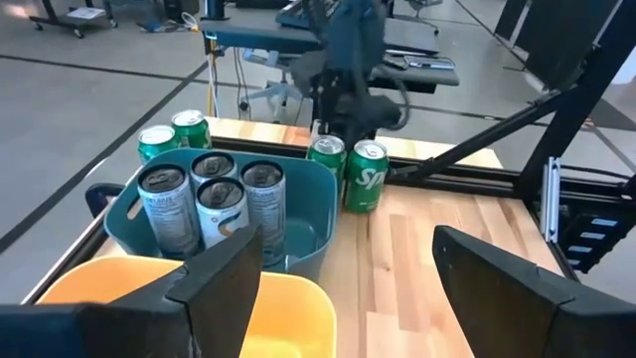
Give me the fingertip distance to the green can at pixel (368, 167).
41.0 cm from the fingertips.
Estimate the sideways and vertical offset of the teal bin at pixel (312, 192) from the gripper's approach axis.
Aligning the claw with the teal bin at pixel (312, 192) in the gripper frame takes 2.5 cm to the left and 13.1 cm down.
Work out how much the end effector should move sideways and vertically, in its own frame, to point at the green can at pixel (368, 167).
Move 6.3 cm to the right and 9.7 cm down.
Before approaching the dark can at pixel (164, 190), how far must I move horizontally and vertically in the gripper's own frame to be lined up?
The alignment correction needed for the dark can at pixel (164, 190) in the gripper's own frame is 18.9 cm to the left and 7.7 cm down.
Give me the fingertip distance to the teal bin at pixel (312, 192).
39.5 cm from the fingertips.
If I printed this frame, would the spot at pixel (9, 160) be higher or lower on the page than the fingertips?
The spot at pixel (9, 160) is higher in the frame.
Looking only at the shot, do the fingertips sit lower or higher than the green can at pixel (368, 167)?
The fingertips are lower in the shot.
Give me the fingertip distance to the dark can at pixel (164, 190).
31.6 cm from the fingertips.
